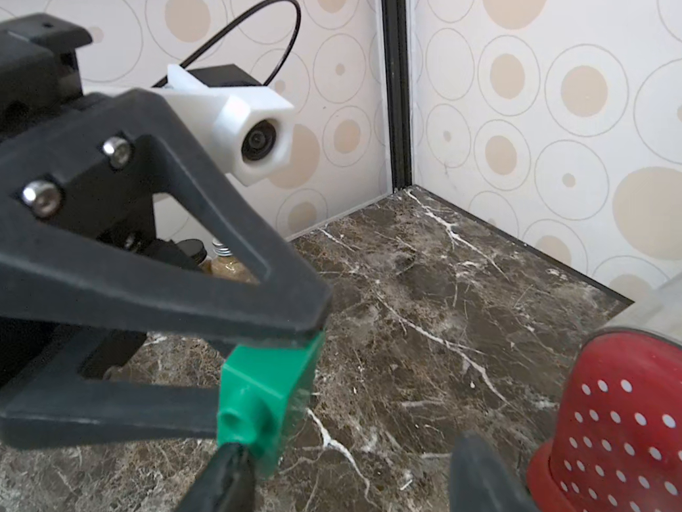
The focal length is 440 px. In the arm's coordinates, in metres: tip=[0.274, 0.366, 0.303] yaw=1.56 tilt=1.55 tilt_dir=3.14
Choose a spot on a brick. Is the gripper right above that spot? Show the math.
Brick: pixel (268, 404)
Going straight down, the gripper lands: below the image
Offset right in the image: about -0.018 m
Offset up in the image: about 0.002 m
Image right, in the arm's axes = (cos(yaw), sin(yaw)) = (cos(1.56), sin(1.56)) = (0.011, 1.000)
Image up, in the arm's axes = (-sin(yaw), cos(yaw)) = (-1.000, 0.011)
Move = offset right * image right + offset up * image up = -0.018 * (0.011, 1.000) + 0.002 * (-1.000, 0.011) = (-0.002, -0.018) m
Target = tip + move = (0.274, 0.366) + (-0.002, -0.018) = (0.272, 0.348) m
Length of the move = sqrt((-0.002)^2 + (-0.018)^2) = 0.018 m
Lined up (within 0.02 m)? 0.018 < 0.02, so yes
